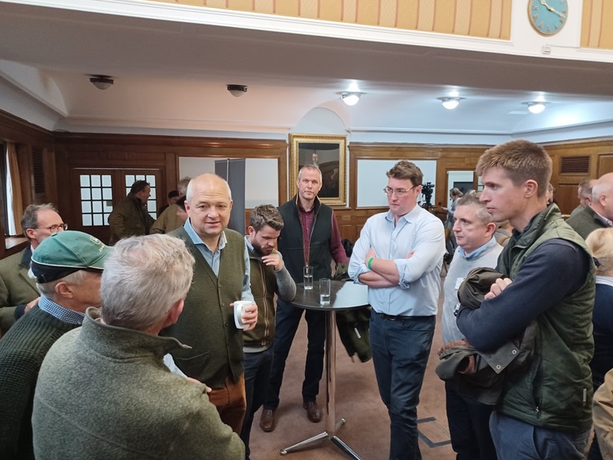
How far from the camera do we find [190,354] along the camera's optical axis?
5.78ft

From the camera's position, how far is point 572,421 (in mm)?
1334

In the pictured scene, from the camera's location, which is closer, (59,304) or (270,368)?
(59,304)

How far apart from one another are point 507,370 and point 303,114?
6206 mm

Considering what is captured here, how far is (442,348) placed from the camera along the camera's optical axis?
1.75 metres

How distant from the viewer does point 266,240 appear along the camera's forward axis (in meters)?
2.20

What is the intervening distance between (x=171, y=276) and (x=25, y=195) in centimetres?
491

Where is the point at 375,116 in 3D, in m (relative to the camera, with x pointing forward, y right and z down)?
(8.28, 1.39, -2.27)

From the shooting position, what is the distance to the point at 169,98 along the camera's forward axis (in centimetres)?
624

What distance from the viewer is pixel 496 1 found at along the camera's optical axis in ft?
9.97

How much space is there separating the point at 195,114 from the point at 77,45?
372cm

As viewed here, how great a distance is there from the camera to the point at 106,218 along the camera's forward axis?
6849 mm

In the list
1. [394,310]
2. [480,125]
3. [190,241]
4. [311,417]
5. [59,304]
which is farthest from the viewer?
[480,125]

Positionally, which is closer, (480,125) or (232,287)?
(232,287)

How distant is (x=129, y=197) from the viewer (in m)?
5.55

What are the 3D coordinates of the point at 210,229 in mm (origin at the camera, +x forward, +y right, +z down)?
(1843, -429, -3)

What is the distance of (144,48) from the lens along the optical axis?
10.0 feet

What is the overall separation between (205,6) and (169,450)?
242cm

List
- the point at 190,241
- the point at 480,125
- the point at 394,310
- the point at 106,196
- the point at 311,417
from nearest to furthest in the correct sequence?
1. the point at 190,241
2. the point at 394,310
3. the point at 311,417
4. the point at 106,196
5. the point at 480,125

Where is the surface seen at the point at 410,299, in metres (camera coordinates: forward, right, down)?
(2.16, 0.54, 0.37)

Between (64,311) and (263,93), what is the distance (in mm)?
5582

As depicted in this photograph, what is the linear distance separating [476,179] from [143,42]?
8.72m

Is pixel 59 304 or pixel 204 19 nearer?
pixel 59 304
